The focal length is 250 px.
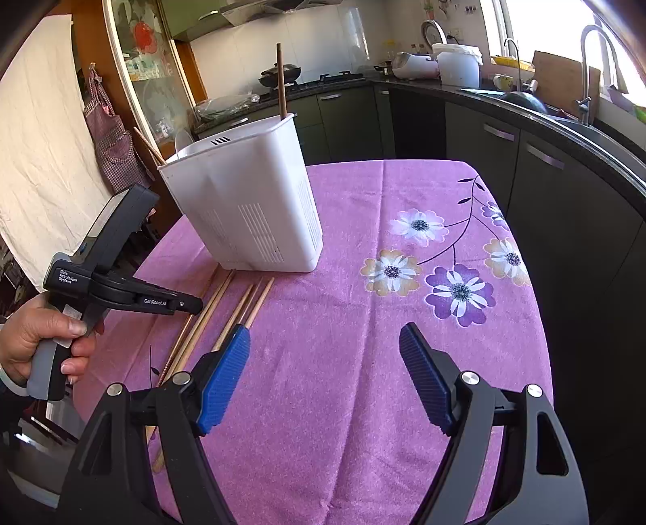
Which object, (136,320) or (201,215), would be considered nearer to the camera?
(201,215)

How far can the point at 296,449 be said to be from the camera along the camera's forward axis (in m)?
0.147

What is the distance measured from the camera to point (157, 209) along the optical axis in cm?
123.3

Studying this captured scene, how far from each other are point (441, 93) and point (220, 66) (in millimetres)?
1850

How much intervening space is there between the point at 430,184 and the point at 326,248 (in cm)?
20.4

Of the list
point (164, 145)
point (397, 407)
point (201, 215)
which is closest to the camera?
point (397, 407)

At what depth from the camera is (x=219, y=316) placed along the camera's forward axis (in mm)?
256

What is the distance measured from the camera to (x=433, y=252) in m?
0.252

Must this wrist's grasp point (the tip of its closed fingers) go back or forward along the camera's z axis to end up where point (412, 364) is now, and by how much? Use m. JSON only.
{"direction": "back", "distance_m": 0.033}

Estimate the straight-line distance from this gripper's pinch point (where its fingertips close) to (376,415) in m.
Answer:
0.086

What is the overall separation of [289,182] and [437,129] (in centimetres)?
98.2

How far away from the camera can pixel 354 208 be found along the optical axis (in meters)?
0.341

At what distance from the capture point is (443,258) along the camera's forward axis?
0.243 m

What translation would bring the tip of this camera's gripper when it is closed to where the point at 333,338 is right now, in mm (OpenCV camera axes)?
(10, 26, 81)

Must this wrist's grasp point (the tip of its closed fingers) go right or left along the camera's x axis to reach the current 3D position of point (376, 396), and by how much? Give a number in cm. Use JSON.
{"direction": "right", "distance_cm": 4.0}

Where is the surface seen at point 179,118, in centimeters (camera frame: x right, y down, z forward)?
(-94.4, -98.8, 124.4)

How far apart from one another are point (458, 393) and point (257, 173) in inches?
7.61

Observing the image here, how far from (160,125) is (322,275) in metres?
1.462

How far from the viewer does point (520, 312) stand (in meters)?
0.174

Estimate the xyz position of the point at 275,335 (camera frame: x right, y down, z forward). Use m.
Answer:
(-0.043, 0.065, 0.225)

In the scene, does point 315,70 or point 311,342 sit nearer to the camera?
point 311,342

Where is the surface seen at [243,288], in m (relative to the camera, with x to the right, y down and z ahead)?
(-0.089, 0.026, 0.278)

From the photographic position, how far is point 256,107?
137.9 centimetres

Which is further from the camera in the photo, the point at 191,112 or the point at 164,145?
the point at 191,112

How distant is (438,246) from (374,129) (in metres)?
1.663

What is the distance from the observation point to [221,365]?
0.080 meters

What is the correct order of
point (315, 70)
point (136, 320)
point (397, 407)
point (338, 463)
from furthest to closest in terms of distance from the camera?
point (315, 70), point (136, 320), point (397, 407), point (338, 463)
